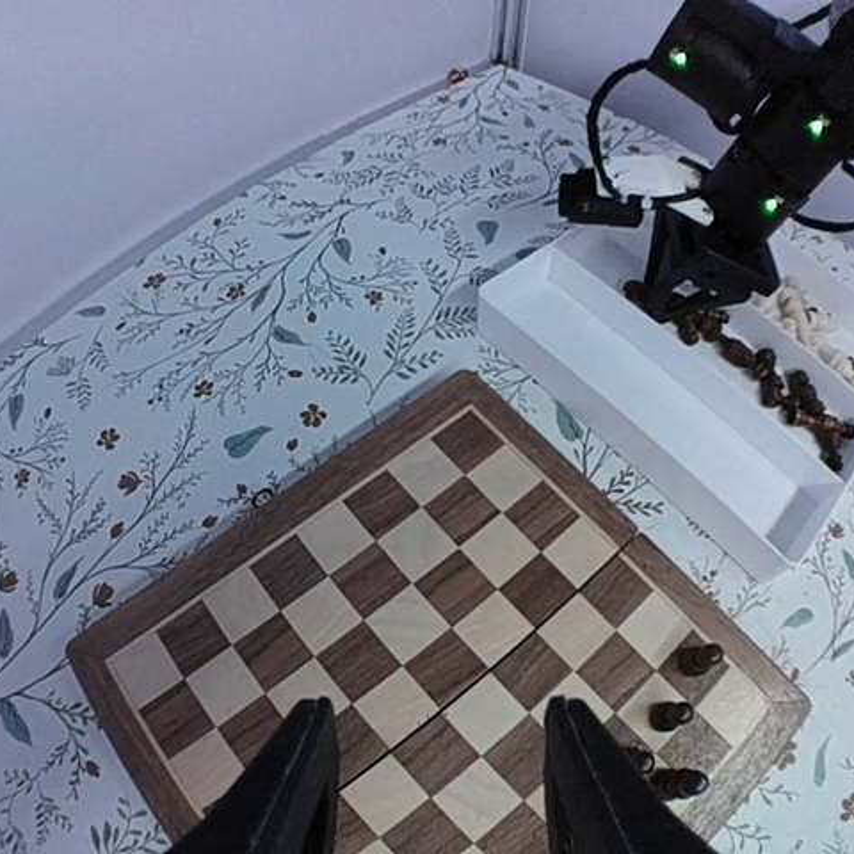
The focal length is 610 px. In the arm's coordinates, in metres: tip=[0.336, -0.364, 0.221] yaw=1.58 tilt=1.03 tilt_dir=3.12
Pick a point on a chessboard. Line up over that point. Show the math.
Chessboard: at (442, 582)
Going straight down, the gripper lands at: (423, 756)
Offset right in the image ≈ 0.009 m
Offset up in the image ≈ 0.087 m
Image right, in the arm's axes = (cos(yaw), sin(yaw)) = (cos(1.58), sin(1.58)) = (-0.009, 1.000)
Image up, in the arm's axes = (-sin(yaw), cos(yaw)) = (-1.000, -0.009)
Move = offset right × image right + offset up × image up = 0.009 × (-0.009, 1.000) + 0.087 × (-1.000, -0.009) = (-0.087, 0.008) m
New position = tip + move = (0.336, -0.364) + (-0.087, 0.008) = (0.249, -0.356) m
Length of the move = √((-0.087)² + 0.008²) = 0.087 m
Lined up to begin with (within 0.02 m)? 0.087 ≥ 0.02, so no
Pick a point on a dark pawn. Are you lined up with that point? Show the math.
Dark pawn: at (696, 659)
Going straight down, the gripper lands at: (423, 756)
Offset right in the image ≈ 0.130 m
Offset up in the image ≈ 0.038 m
Image right, in the arm's axes = (cos(yaw), sin(yaw)) = (cos(1.58), sin(1.58)) = (-0.009, 1.000)
Image up, in the arm's axes = (-sin(yaw), cos(yaw)) = (-1.000, -0.009)
Move = offset right × image right + offset up × image up = 0.130 × (-0.009, 1.000) + 0.038 × (-1.000, -0.009) = (-0.039, 0.130) m
New position = tip + move = (0.336, -0.364) + (-0.039, 0.130) = (0.297, -0.234) m
Length of the move = √((-0.039)² + 0.130²) = 0.136 m
Lined up (within 0.02 m)? 0.136 ≥ 0.02, so no
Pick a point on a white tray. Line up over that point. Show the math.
White tray: at (680, 413)
Going straight down, the gripper lands at: (423, 756)
Offset right in the image ≈ 0.170 m
Offset up in the image ≈ 0.205 m
Image right, in the arm's axes = (cos(yaw), sin(yaw)) = (cos(1.58), sin(1.58)) = (-0.009, 1.000)
Image up, in the arm's axes = (-sin(yaw), cos(yaw)) = (-1.000, -0.009)
Move = offset right × image right + offset up × image up = 0.170 × (-0.009, 1.000) + 0.205 × (-1.000, -0.009) = (-0.207, 0.168) m
New position = tip + move = (0.336, -0.364) + (-0.207, 0.168) = (0.129, -0.196) m
Length of the move = √((-0.207)² + 0.168²) = 0.267 m
Lined up to begin with (within 0.02 m)? 0.267 ≥ 0.02, so no
